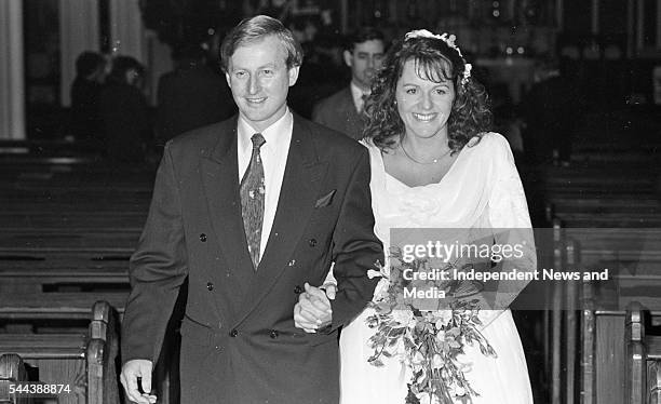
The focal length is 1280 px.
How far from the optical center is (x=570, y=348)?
15.4ft

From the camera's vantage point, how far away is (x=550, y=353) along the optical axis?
5.25 meters

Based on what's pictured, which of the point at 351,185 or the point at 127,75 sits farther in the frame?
the point at 127,75

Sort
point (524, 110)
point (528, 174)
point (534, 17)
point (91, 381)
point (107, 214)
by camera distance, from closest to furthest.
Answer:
point (91, 381), point (107, 214), point (528, 174), point (524, 110), point (534, 17)

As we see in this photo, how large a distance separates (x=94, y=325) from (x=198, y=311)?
759mm

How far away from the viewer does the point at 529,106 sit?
426 inches

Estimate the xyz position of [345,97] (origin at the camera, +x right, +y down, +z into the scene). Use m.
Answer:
(0.06, -0.43, 5.32)

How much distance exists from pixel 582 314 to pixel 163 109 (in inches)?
145

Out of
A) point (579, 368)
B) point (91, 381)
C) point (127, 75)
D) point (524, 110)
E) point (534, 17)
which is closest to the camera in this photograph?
point (91, 381)

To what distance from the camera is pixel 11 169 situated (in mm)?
8195

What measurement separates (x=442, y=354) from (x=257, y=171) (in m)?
0.66

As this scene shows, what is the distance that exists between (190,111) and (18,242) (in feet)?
5.35

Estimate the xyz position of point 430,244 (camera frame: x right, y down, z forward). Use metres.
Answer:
(0.25, 0.11, 3.19)

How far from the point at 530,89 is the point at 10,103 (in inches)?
193

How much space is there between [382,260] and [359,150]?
0.88ft

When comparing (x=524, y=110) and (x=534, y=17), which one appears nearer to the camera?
(x=524, y=110)

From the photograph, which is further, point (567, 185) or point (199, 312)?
point (567, 185)

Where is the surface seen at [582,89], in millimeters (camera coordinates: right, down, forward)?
(2503, -1120, 12742)

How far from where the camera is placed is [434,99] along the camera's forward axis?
3195 millimetres

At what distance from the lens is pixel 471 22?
13.6 meters

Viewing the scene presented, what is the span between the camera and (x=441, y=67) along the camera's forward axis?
3.22 metres

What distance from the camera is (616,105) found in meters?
12.2

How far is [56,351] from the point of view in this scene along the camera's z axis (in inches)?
140
